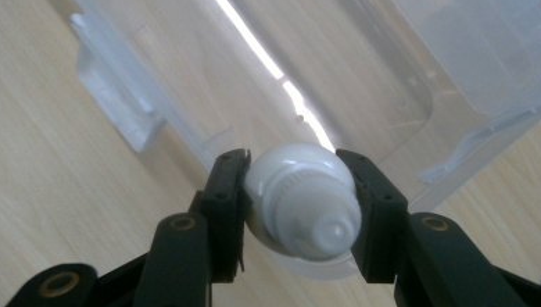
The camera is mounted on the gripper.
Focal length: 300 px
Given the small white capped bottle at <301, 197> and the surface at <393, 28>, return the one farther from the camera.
The surface at <393, 28>
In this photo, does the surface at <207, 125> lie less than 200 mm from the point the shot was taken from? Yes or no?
No
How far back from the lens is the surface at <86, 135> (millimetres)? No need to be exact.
Roughly 241 mm
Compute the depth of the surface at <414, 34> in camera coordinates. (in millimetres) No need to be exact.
Roughly 266 mm
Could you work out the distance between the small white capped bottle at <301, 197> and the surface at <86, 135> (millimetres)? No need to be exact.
Roughly 231 mm
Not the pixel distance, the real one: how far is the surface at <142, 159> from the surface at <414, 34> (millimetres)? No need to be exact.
Roughly 256 mm
